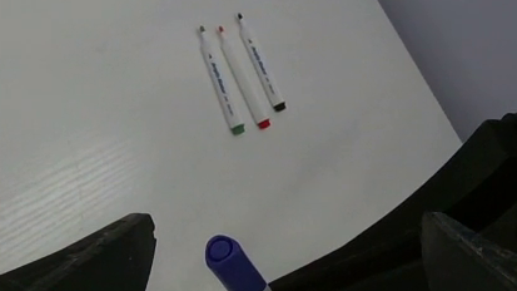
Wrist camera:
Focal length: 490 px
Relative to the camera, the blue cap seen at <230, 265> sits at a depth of 17 centimeters.
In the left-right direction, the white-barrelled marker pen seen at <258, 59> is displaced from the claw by 4 centimeters to the left.
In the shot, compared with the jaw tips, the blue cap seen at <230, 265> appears lower.
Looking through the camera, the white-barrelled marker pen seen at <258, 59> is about 51 centimeters away.
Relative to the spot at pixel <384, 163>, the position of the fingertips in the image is lower.
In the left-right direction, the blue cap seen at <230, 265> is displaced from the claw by 2 centimeters to the left.
